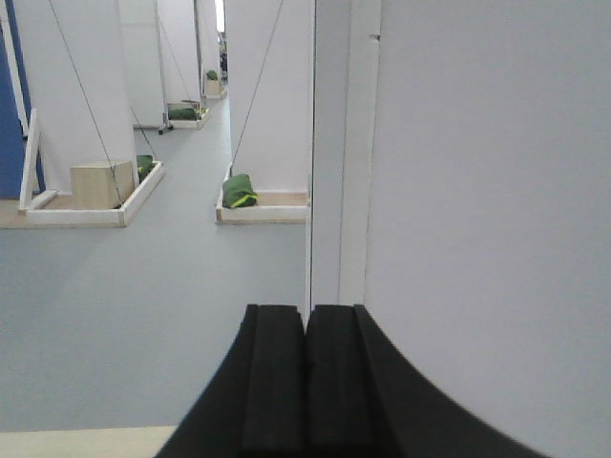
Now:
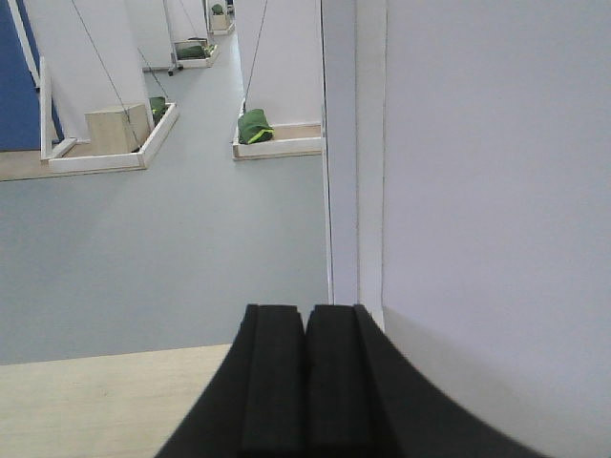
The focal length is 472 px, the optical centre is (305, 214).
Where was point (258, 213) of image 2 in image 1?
[236, 279]
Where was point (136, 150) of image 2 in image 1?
[118, 206]
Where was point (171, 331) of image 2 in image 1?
[134, 405]
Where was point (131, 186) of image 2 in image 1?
[108, 243]
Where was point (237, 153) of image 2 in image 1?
[219, 216]
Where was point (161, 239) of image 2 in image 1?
[134, 302]
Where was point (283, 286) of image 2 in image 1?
hidden
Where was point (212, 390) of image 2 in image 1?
on the gripper
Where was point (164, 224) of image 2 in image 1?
[138, 286]
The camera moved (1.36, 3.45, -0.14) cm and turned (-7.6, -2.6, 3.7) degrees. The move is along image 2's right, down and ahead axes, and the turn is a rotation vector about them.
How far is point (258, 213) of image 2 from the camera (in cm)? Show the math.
Match in image 1: (236, 279)
Lens distortion: small
Corrected for the turn = (236, 279) rotated by (7.6, 2.6, -3.7) degrees = (261, 219)
Parallax in y = 219 - 213 = 6 px, too small to triangulate
Depth by eye: about 217.6 cm
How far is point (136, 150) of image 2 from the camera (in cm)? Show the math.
Match in image 1: (118, 206)
Lens distortion: small
Corrected for the turn = (118, 206) rotated by (7.6, 2.6, -3.7) degrees = (139, 155)
Parallax in y = 155 - 150 = 5 px, too small to triangulate
Depth by eye: about 294.7 cm
